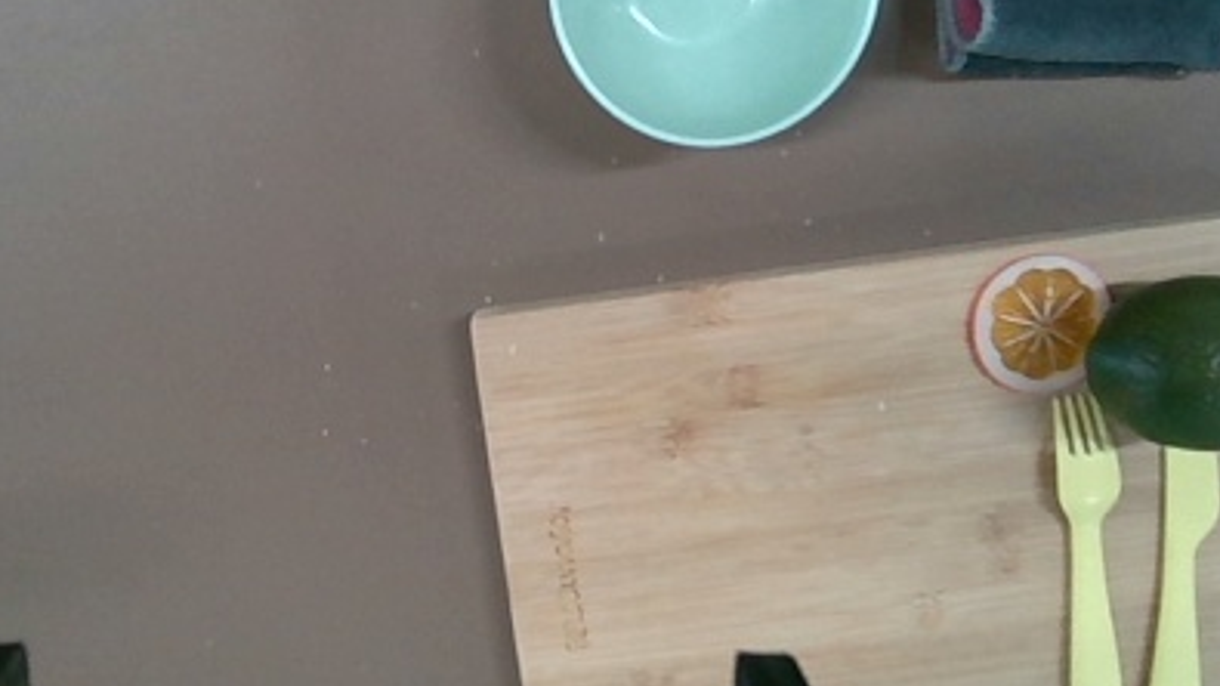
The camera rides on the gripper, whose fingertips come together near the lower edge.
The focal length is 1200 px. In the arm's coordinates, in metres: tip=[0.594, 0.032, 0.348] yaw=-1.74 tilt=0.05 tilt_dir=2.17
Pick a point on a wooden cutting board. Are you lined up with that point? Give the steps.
Wooden cutting board: pixel (767, 465)
Where the gripper would land: (469, 261)
Error right in the picture ≈ 0.125 m
Error up in the picture ≈ -0.087 m
Picture right, in the arm's axes = (cos(yaw), sin(yaw)) = (cos(-1.74), sin(-1.74)) = (-0.168, -0.986)
Picture up, in the arm's axes = (-sin(yaw), cos(yaw)) = (0.986, -0.168)
Move = error right · picture right + error up · picture up = 0.125 · (-0.168, -0.986) + (-0.087) · (0.986, -0.168) = (-0.107, -0.109) m
New position = tip + move = (0.594, 0.032) + (-0.107, -0.109) = (0.487, -0.077) m
Length of the move = √((-0.107)² + (-0.109)²) = 0.153 m
Lined up (within 0.02 m)? 0.153 ≥ 0.02, so no
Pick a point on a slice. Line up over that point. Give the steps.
Slice: pixel (1036, 310)
Where the gripper would land: (469, 261)
Error right in the picture ≈ 0.233 m
Error up in the picture ≈ -0.020 m
Picture right, in the arm's axes = (cos(yaw), sin(yaw)) = (cos(-1.74), sin(-1.74)) = (-0.168, -0.986)
Picture up, in the arm's axes = (-sin(yaw), cos(yaw)) = (0.986, -0.168)
Move = error right · picture right + error up · picture up = 0.233 · (-0.168, -0.986) + (-0.020) · (0.986, -0.168) = (-0.059, -0.226) m
New position = tip + move = (0.594, 0.032) + (-0.059, -0.226) = (0.535, -0.194) m
Length of the move = √((-0.059)² + (-0.226)²) = 0.234 m
Lined up before moving (within 0.02 m)? 0.234 ≥ 0.02, so no
